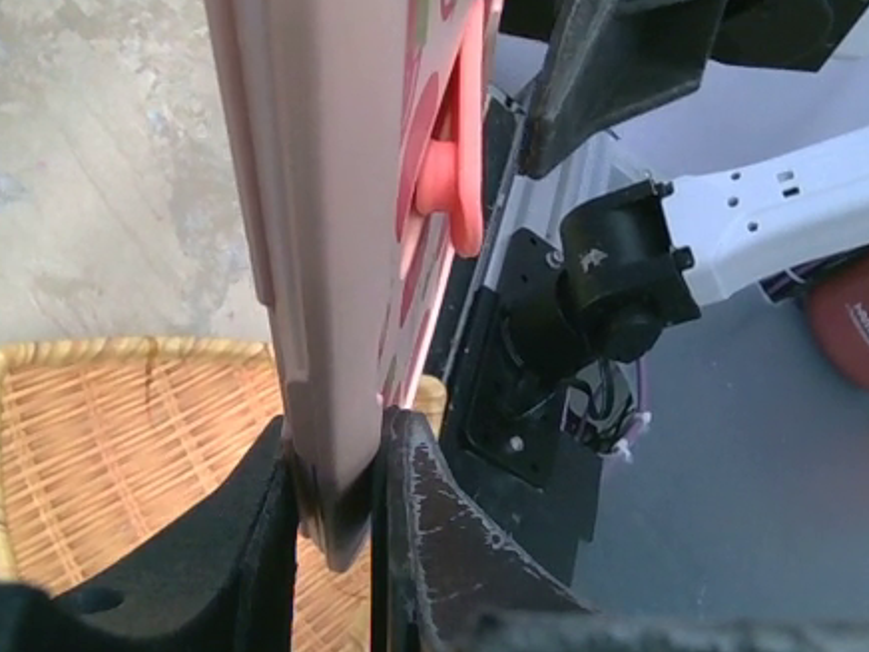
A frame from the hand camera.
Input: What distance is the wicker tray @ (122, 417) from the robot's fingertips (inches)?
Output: 11.3 inches.
